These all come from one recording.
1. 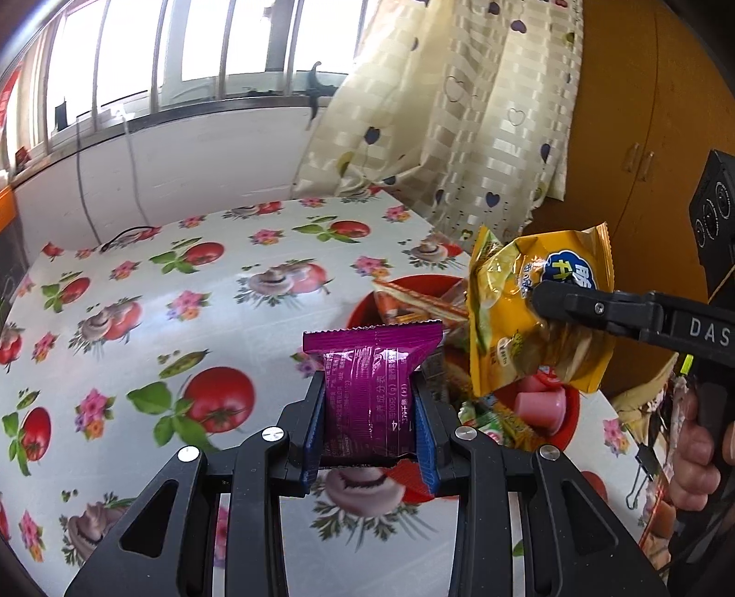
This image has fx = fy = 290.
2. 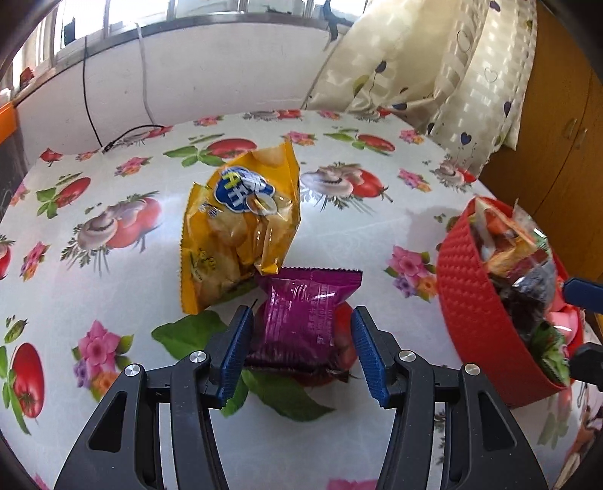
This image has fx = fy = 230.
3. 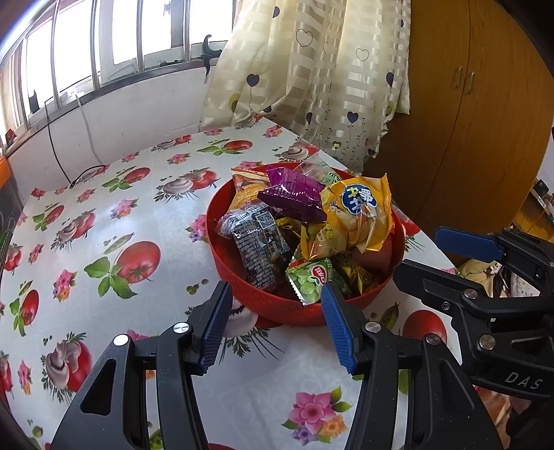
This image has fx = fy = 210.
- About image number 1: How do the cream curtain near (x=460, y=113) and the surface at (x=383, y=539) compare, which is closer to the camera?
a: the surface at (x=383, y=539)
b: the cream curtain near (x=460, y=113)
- a
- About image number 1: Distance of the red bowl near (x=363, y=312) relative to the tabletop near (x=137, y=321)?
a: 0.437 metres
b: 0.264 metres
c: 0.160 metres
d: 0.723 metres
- b
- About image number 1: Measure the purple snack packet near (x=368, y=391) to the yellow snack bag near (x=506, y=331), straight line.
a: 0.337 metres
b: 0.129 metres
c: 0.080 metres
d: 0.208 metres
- c
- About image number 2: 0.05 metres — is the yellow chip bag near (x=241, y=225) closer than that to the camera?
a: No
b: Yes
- a
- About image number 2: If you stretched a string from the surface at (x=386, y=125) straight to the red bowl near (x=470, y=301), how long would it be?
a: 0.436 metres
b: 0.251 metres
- a
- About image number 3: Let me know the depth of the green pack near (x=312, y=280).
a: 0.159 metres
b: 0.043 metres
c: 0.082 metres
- a
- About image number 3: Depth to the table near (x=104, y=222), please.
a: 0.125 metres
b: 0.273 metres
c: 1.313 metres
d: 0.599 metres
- b
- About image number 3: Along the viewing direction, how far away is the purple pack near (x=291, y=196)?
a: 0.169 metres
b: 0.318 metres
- a
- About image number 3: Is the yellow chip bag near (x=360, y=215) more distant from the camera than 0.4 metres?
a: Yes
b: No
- b
